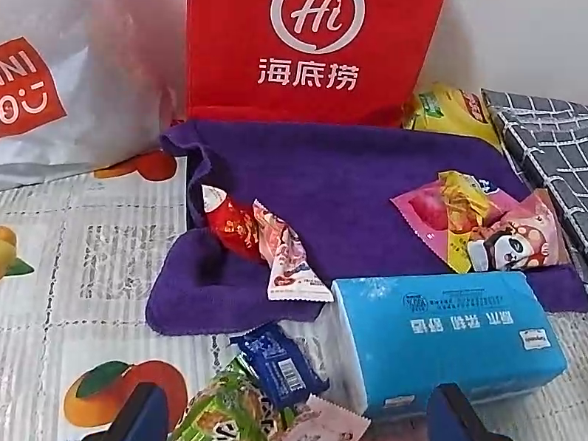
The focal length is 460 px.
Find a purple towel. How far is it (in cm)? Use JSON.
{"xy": [350, 182], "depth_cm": 43.7}
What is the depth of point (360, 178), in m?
0.443
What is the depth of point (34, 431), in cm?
24.2
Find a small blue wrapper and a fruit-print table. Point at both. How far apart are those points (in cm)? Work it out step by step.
Small blue wrapper: pixel (280, 363), depth ≈ 27.8 cm
Fruit-print table: pixel (10, 322), depth ≈ 28.7 cm
Gap across the image ≈ 20.3 cm
Depth gap = 28.7 - 27.8 = 0.9 cm
Total distance = √(gap across the image² + depth gap²) = √(20.3² + 0.9²) = 20.3 cm
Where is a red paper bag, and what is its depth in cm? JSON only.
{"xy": [317, 4], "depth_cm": 34.6}
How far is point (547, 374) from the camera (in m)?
0.268
